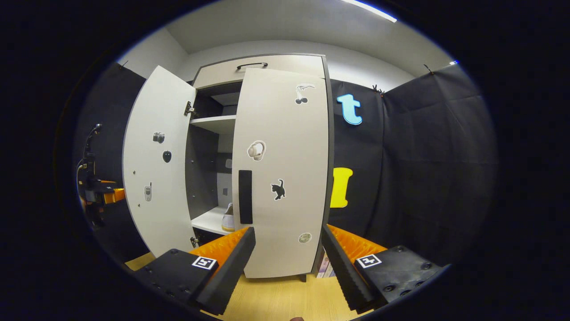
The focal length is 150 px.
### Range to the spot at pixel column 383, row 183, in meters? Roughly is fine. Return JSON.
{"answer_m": 0.93}

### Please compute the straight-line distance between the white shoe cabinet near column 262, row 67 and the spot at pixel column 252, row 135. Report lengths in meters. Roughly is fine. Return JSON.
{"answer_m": 0.31}

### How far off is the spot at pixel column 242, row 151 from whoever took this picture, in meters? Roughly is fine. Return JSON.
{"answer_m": 0.38}

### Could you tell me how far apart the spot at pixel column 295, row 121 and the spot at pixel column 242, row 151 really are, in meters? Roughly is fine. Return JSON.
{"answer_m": 0.17}

